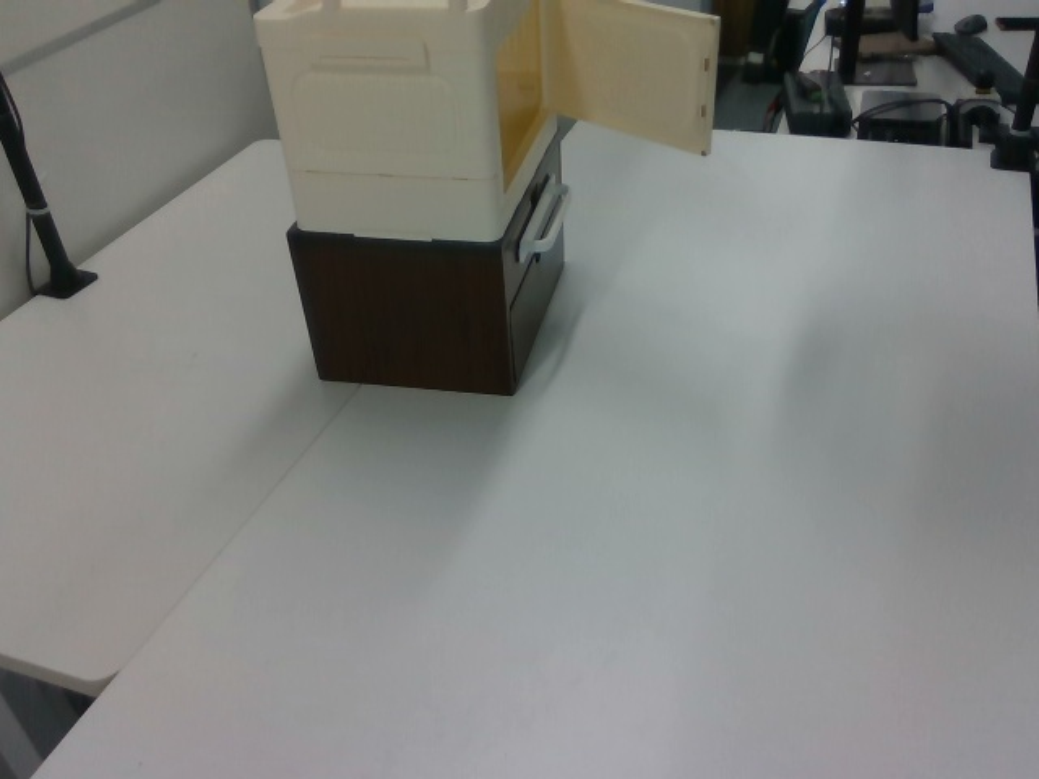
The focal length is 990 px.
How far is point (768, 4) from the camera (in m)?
1.047
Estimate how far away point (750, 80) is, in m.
1.113
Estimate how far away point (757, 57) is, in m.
1.098
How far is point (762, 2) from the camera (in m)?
1.048
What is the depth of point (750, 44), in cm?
107.0
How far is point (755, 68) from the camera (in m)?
1.098
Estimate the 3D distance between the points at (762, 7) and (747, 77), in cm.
8.0
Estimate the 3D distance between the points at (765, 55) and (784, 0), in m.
0.061
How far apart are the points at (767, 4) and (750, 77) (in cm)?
8.3
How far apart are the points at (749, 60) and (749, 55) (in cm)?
0.8
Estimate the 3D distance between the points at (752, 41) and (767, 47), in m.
0.017
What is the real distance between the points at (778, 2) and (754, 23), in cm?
3.2
